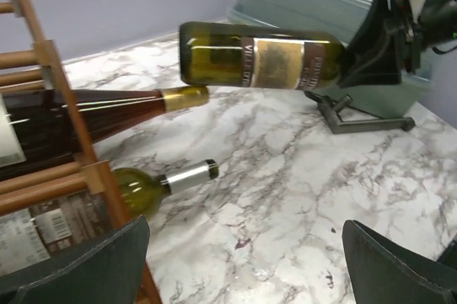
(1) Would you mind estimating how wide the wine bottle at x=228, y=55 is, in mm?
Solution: 68 millimeters
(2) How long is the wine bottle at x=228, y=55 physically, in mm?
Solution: 197 millimeters
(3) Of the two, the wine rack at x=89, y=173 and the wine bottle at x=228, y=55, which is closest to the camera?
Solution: the wine rack
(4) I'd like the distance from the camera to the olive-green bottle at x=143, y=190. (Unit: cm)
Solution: 38.3 centimeters
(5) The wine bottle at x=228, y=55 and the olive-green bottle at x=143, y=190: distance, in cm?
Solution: 18.4 centimeters
